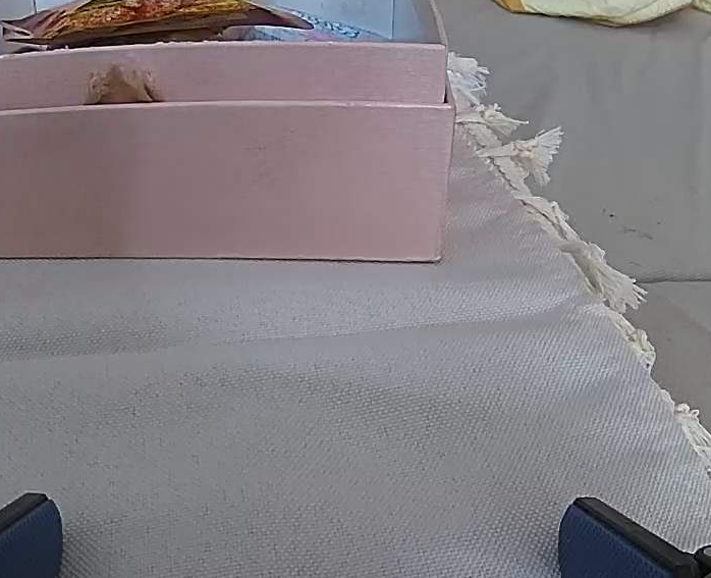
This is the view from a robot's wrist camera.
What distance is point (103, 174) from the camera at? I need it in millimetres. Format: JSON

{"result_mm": 209}

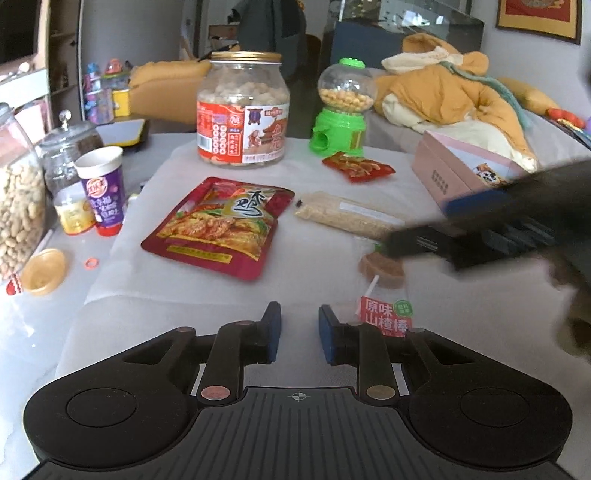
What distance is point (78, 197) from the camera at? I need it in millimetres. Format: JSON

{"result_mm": 345}

